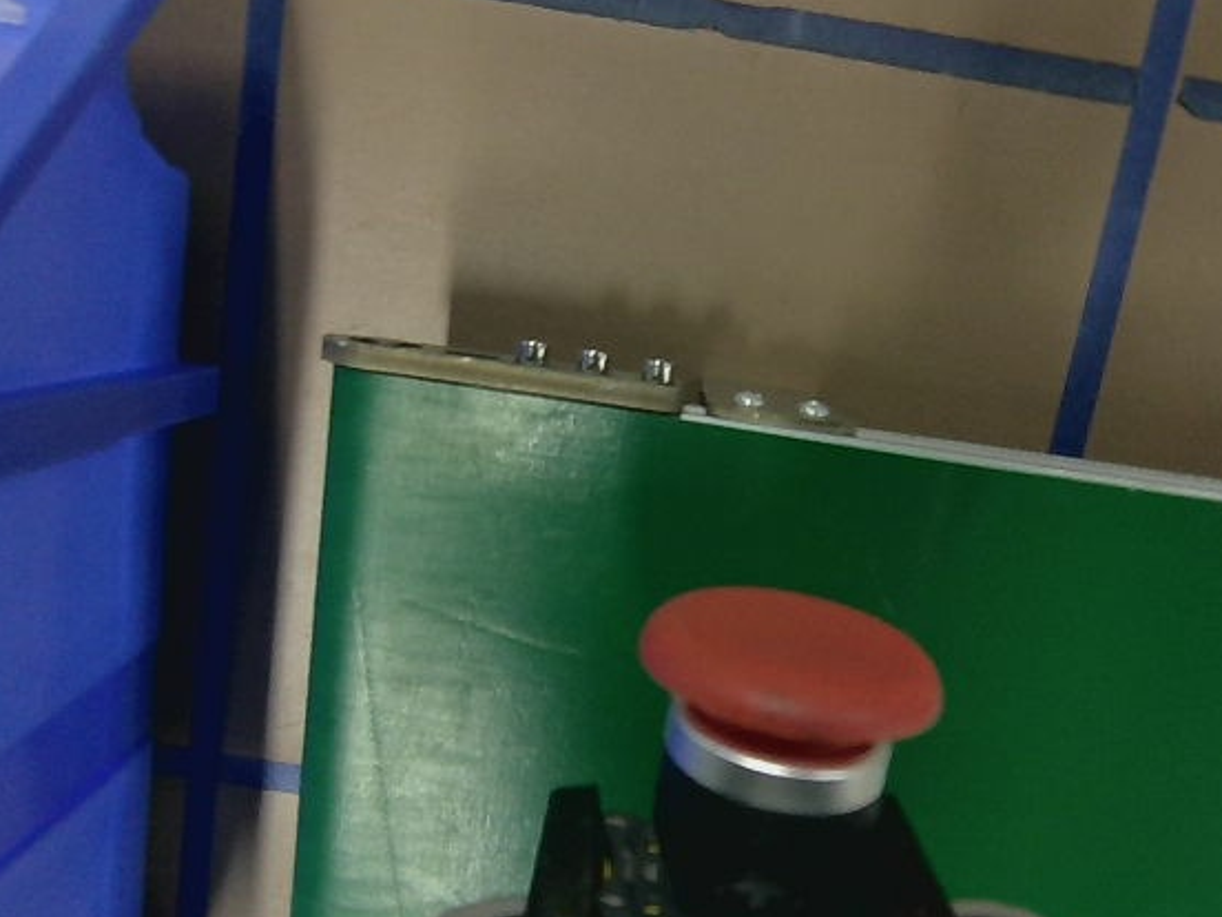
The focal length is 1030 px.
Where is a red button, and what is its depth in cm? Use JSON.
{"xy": [778, 665], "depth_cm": 13.4}
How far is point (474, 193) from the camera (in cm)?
28.2
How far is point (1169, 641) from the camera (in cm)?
23.5
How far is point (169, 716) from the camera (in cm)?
31.6
